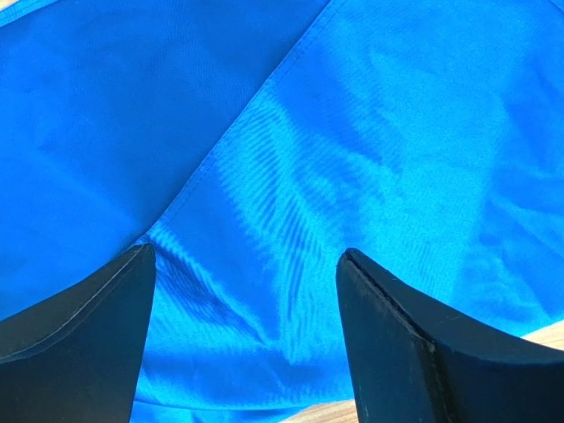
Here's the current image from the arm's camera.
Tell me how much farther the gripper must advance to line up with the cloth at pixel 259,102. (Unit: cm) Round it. 12 centimeters
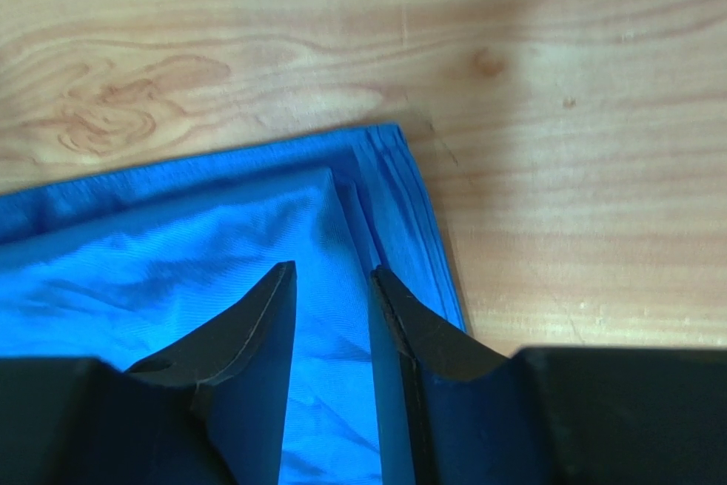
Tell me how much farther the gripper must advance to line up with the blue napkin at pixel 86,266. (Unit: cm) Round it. 3 centimeters
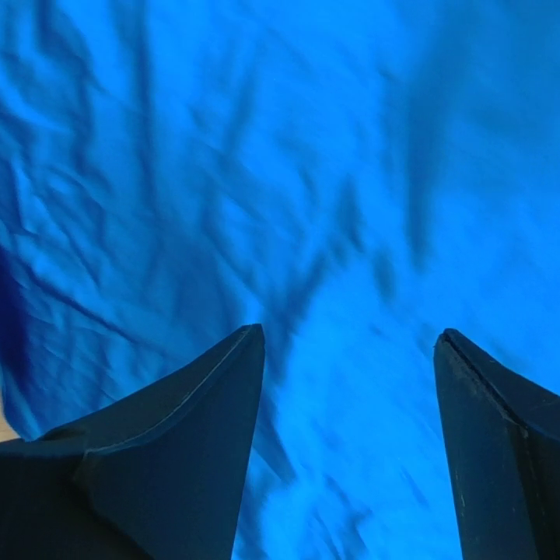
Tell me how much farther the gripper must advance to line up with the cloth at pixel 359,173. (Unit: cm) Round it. 9 centimeters
